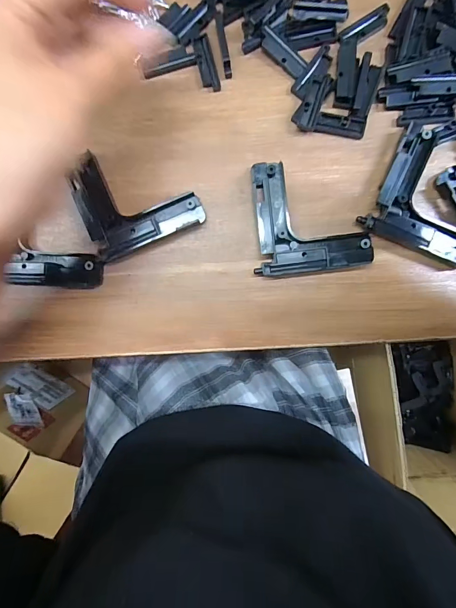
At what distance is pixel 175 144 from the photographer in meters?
0.232

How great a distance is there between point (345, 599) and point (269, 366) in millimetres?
233

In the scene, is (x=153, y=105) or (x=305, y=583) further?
(x=153, y=105)

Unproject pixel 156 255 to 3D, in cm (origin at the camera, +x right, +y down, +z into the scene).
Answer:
(-5.0, -3.4, 23.7)

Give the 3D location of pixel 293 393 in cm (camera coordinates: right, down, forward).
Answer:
(7.2, 9.8, 37.3)

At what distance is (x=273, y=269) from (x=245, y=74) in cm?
13.3

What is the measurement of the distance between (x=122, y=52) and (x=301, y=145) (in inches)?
4.81

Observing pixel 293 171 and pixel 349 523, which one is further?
pixel 293 171

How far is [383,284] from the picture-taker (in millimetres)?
230

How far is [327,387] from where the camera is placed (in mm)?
408

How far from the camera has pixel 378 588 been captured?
16.2 cm

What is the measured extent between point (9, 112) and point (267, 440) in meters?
0.256

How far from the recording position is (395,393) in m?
0.516

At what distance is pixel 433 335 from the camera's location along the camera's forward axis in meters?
0.234

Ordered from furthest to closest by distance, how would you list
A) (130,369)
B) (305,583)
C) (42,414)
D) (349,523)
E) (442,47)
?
(42,414), (130,369), (442,47), (349,523), (305,583)

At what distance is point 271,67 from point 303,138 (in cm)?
5.2

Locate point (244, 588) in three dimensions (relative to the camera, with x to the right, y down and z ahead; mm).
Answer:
(8, 139, 165)

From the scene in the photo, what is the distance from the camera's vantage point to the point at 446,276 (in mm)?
229

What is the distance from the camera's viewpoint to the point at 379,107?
0.745 ft

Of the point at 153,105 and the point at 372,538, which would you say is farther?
the point at 153,105

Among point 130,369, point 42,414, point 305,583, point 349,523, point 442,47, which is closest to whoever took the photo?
point 305,583

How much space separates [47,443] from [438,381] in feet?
2.942

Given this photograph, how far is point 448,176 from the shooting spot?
8.67 inches
